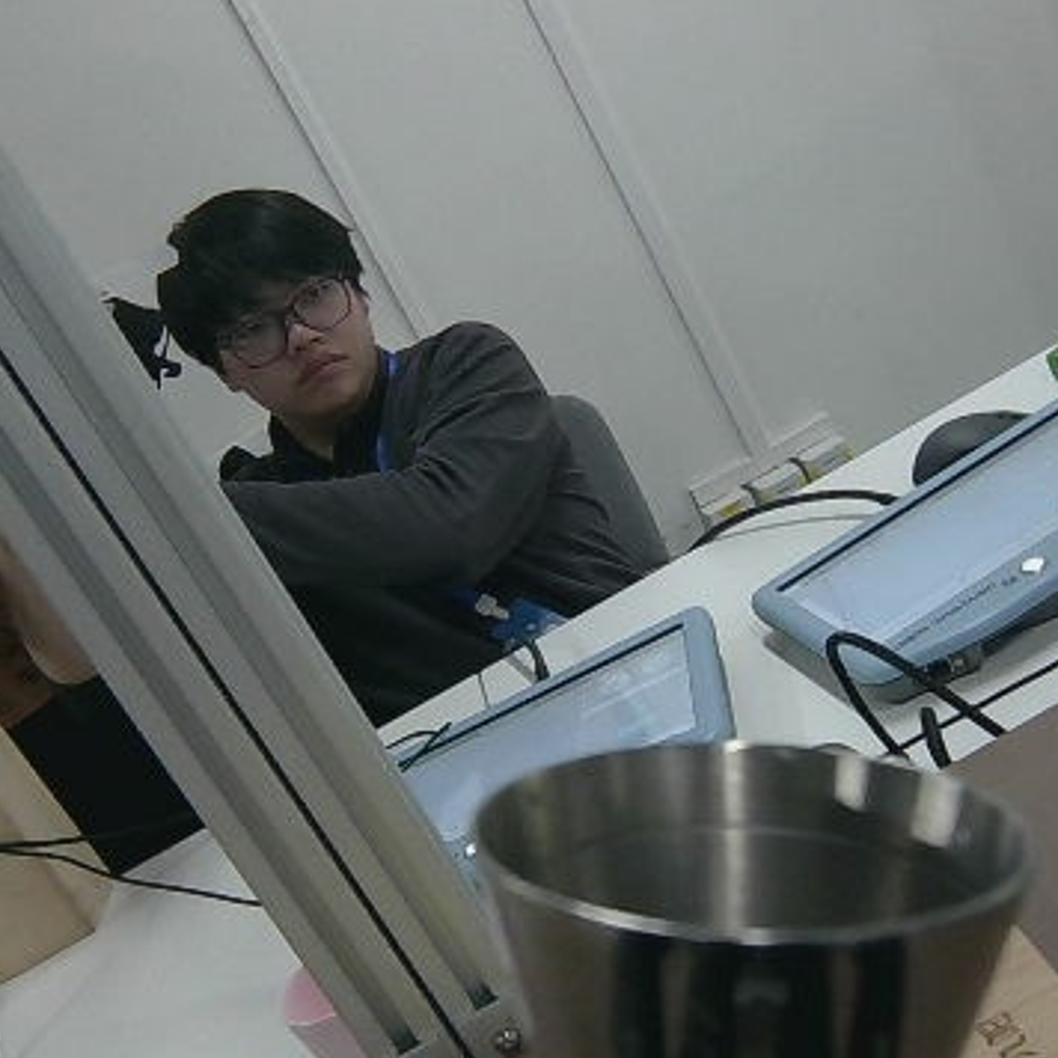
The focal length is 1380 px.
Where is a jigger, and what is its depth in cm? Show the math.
Pixel: (753, 934)
Opposite edges: (527, 1010), (976, 1010)
Size in the image = 976 − 527 = 449 px
Physical size ≈ 4.4 cm
Distance = focal length × physical size ÷ size in the image = 1380 × 4.4 ÷ 449 = 13.5 cm
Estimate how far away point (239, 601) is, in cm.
45.7
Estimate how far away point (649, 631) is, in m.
1.017
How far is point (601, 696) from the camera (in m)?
0.966
